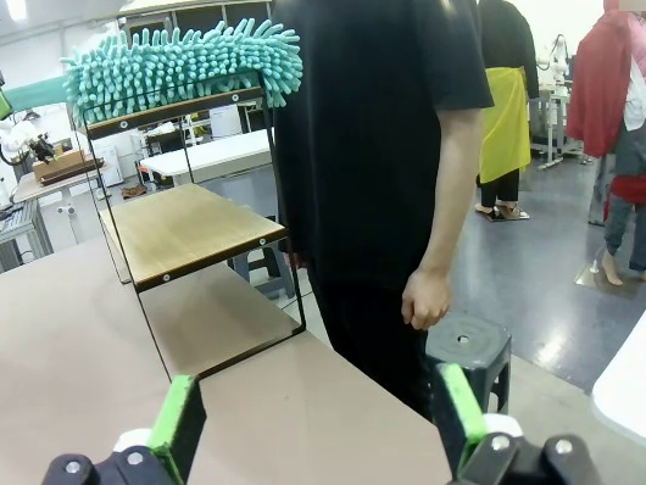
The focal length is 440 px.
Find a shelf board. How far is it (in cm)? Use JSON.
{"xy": [177, 230], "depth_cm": 61.7}
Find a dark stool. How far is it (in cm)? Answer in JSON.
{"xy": [473, 343], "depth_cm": 116.3}
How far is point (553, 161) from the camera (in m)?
3.753
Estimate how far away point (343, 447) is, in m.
0.422
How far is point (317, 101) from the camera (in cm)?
66.5
